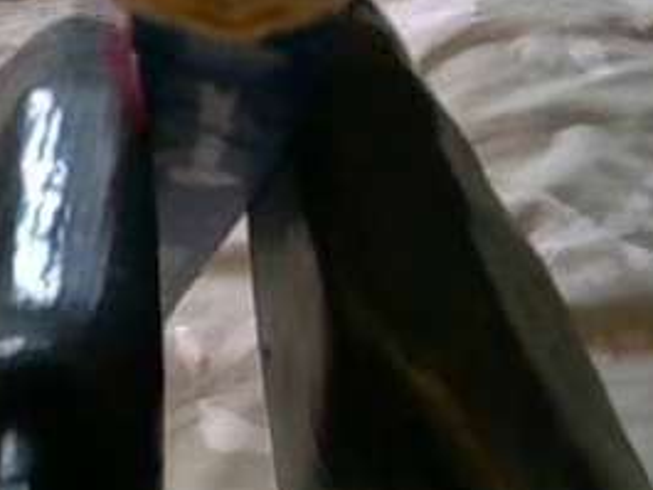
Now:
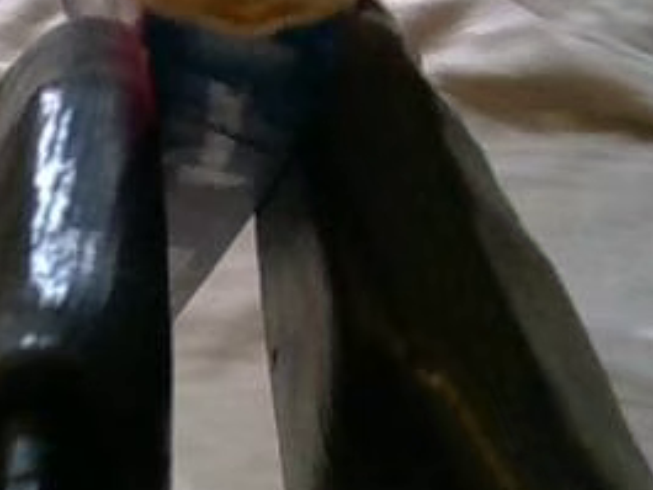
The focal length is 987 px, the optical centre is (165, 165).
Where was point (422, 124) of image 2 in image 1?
on the gripper
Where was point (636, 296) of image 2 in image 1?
out of view
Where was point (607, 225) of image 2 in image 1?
out of view
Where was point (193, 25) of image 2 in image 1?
on the gripper
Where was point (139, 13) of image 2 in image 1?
on the gripper
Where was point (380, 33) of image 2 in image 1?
on the gripper
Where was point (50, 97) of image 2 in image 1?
on the gripper
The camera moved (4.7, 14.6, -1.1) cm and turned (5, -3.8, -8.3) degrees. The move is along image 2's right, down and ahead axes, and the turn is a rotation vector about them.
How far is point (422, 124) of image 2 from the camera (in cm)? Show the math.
Same point in image 1: it moves with the camera, so can't triangulate
Depth ≈ 7.1 cm
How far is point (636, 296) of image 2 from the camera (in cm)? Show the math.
Same point in image 1: out of view, so can't triangulate
Depth ≈ 31.7 cm
